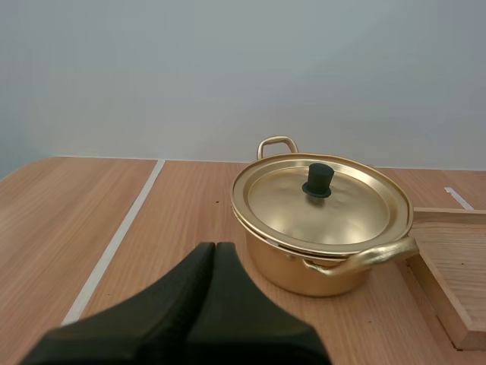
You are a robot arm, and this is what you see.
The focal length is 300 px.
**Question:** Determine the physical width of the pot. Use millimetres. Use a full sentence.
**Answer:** The span of the pot from edge to edge is 159 mm.

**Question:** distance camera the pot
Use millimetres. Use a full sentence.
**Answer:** From the lens, the pot is about 215 mm away.

